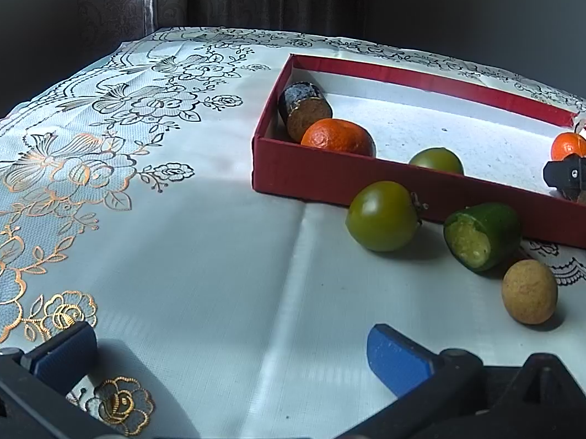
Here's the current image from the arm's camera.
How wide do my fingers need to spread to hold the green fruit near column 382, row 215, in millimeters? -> Best guess: 34 millimetres.
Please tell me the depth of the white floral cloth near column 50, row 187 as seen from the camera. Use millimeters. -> That's 234 millimetres.
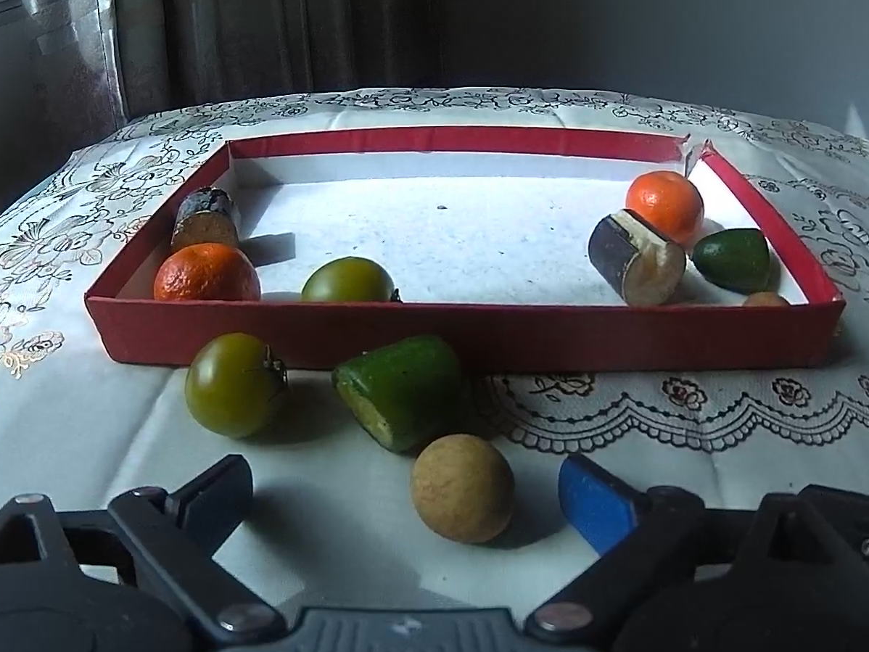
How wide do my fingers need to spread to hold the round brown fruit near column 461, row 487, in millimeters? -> Best guess: 27 millimetres.
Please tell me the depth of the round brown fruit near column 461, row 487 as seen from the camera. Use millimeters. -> That's 130 millimetres.
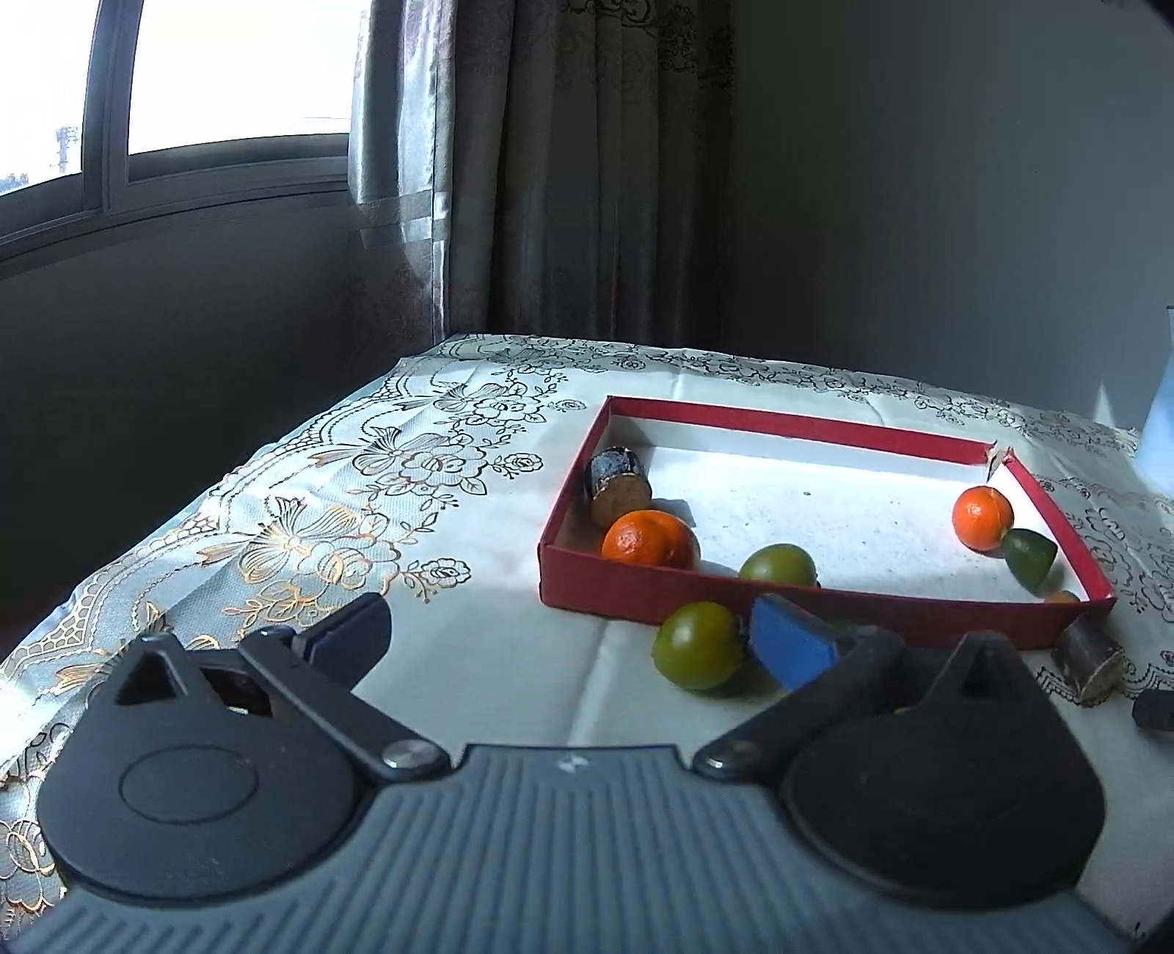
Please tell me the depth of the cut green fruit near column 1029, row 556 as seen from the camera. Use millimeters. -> That's 227 millimetres.
